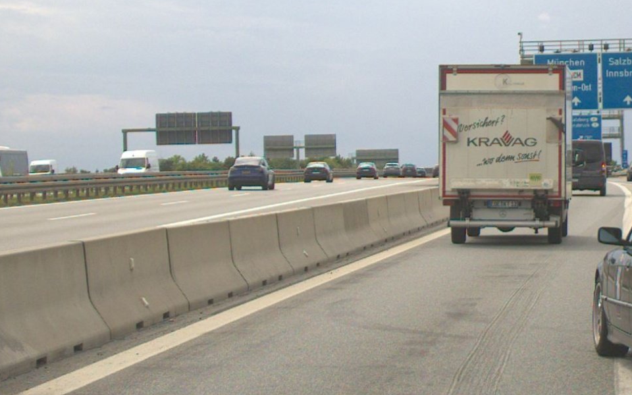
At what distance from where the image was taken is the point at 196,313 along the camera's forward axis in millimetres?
21595

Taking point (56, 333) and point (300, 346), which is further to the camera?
point (300, 346)

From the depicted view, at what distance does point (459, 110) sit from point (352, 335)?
1929cm

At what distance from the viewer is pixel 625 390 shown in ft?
48.3

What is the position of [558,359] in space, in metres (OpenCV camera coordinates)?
(1.82, 1.21, 16.91)

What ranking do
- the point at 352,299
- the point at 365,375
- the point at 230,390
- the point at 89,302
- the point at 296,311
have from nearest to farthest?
1. the point at 230,390
2. the point at 365,375
3. the point at 89,302
4. the point at 296,311
5. the point at 352,299

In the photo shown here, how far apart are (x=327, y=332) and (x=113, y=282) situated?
1.97 meters

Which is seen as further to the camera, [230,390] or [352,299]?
[352,299]

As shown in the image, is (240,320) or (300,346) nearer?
(300,346)

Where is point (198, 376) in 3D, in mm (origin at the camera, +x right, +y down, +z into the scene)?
(-817, 1239, 15754)

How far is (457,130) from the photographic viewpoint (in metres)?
38.3

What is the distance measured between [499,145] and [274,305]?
15.4 m

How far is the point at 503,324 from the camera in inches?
803

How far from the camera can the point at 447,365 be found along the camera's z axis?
655 inches

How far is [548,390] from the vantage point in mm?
14832

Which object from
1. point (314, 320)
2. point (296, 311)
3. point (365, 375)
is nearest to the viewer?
point (365, 375)

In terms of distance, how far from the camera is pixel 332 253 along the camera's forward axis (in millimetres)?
31354

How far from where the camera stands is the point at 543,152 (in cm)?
3790

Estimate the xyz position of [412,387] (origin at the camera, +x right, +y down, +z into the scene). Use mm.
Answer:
(632, 1233, 14752)

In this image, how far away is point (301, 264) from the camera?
94.0 ft

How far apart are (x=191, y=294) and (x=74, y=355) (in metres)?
4.80

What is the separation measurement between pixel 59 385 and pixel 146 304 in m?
4.90

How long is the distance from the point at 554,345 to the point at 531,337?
1078mm
